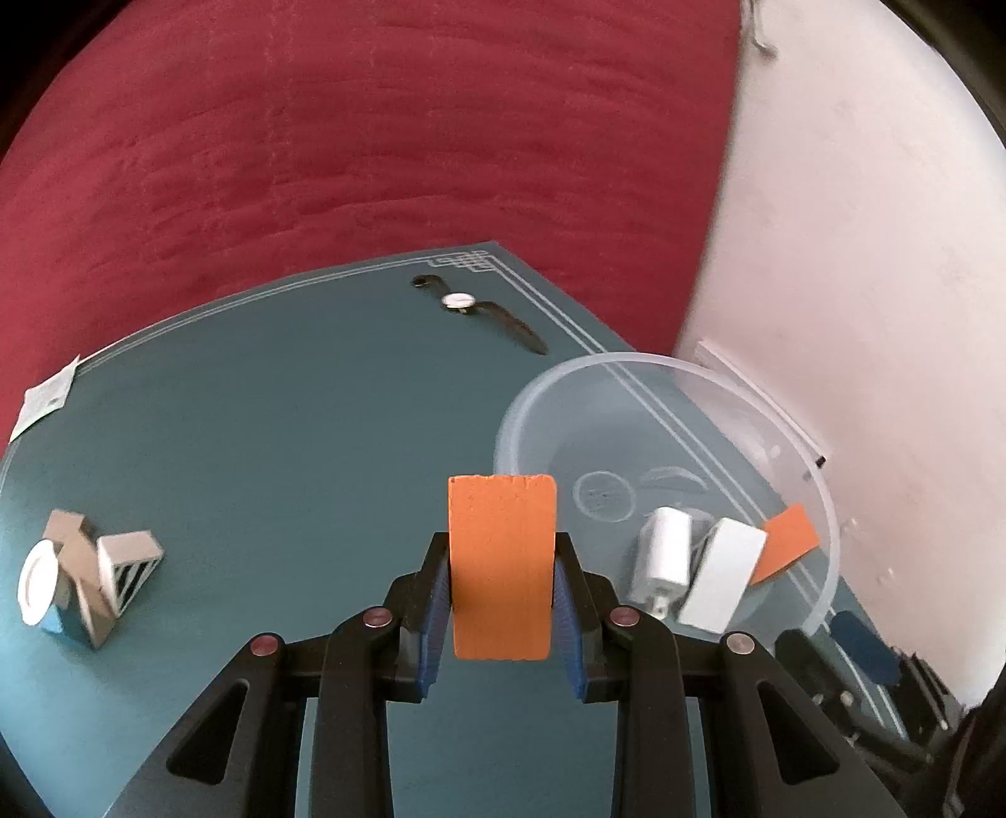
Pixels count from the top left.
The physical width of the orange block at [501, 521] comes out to 29 mm.
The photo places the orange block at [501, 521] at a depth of 103 mm.
